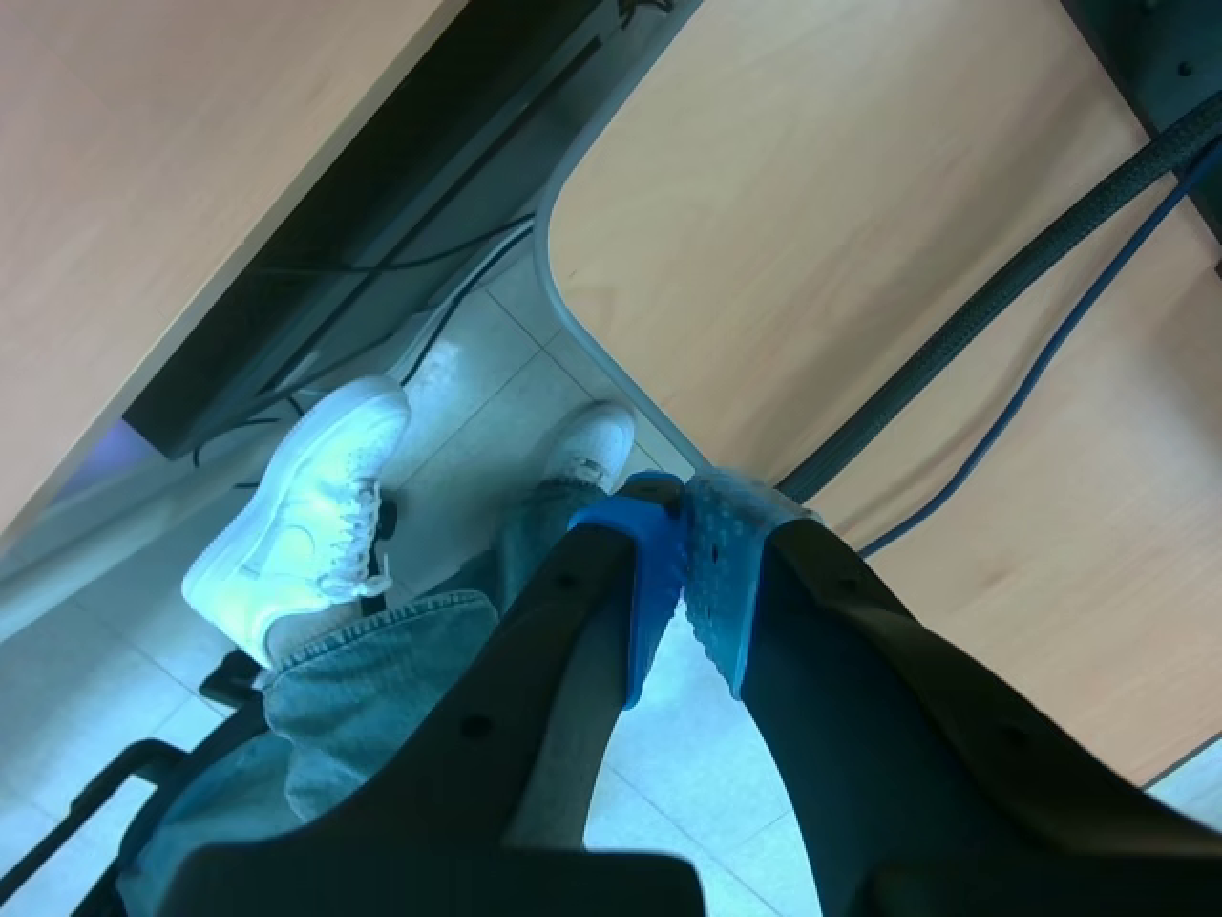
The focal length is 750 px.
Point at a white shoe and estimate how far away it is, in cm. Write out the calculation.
Position in the image: (291, 554)
Endpoints: (239, 647), (409, 412)
Size in pixels = √((409 - 239)² + (647 - 412)²) = 290 px
Actual size ≈ 25.0 cm
Depth = focal length · actual size / size in pixels = 750 · 25.0 / 290 = 64.7 cm
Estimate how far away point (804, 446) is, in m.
0.366
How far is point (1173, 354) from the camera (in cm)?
34.5
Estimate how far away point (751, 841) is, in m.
1.330
